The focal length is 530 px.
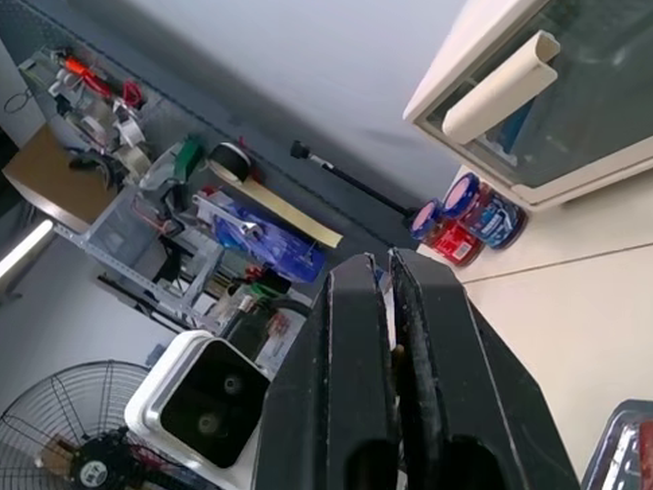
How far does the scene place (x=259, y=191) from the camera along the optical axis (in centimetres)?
147.6

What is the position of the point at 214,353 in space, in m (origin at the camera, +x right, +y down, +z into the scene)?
(-0.046, 0.044, 0.224)

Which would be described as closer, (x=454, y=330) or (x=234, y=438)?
(x=454, y=330)

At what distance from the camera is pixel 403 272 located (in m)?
0.09

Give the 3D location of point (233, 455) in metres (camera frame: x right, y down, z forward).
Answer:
(-0.037, 0.085, 0.220)

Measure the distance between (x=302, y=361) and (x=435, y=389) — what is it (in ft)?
0.06

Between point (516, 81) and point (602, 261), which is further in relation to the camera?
point (602, 261)

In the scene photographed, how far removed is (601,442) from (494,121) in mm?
227

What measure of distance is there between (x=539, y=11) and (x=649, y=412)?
256 millimetres

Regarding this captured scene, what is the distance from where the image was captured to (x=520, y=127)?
43.8 cm

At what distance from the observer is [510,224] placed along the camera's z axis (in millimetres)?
579

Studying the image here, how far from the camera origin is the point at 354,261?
85 millimetres

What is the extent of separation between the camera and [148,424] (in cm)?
20.6

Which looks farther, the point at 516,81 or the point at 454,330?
the point at 516,81

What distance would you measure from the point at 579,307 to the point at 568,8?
23.0 centimetres

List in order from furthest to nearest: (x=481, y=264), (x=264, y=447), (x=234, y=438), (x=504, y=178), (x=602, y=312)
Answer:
(x=481, y=264), (x=504, y=178), (x=602, y=312), (x=234, y=438), (x=264, y=447)

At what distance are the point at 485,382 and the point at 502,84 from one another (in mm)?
337

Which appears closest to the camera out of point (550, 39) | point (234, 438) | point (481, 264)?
point (234, 438)

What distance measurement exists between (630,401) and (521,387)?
30.2cm

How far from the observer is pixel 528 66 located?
332mm

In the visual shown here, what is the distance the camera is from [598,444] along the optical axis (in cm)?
30.9

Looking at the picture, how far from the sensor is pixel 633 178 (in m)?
0.45

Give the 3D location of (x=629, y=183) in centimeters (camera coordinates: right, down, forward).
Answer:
(26.4, -5.3, 44.5)
